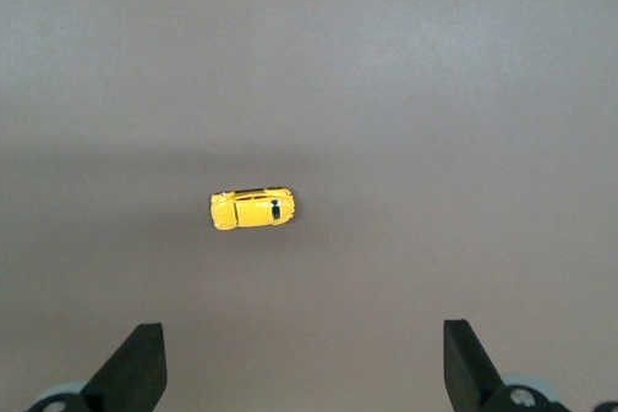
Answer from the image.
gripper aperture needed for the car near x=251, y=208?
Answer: approximately 1.8 inches
